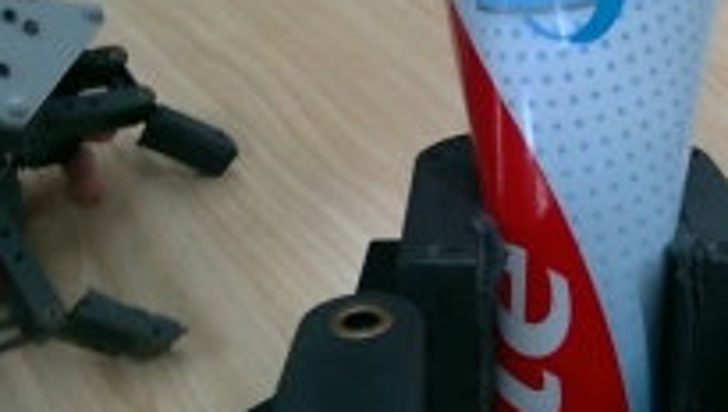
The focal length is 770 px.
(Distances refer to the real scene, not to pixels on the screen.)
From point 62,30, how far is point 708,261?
0.845 ft

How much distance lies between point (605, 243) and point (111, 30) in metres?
0.443

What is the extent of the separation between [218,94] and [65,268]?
4.44 inches

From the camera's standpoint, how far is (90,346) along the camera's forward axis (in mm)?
304

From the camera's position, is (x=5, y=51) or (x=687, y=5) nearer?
(x=687, y=5)

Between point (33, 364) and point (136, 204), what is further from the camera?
point (136, 204)

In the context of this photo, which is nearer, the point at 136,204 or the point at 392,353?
the point at 392,353

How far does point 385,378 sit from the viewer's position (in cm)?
6.3

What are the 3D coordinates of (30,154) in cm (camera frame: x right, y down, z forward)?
(-12.4, -2.0, 31.5)

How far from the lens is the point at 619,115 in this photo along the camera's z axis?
68 millimetres

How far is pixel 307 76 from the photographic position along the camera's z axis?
409 mm

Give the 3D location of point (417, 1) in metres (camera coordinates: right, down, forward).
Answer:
(0.030, -0.115, 0.427)

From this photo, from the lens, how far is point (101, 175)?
397 mm

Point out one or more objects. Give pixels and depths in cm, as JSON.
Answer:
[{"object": "tube", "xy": [573, 65], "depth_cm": 6.7}]

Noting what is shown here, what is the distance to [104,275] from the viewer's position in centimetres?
35.9

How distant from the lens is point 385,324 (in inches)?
2.74

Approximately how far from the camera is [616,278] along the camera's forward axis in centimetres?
7.3

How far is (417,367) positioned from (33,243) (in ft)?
1.147
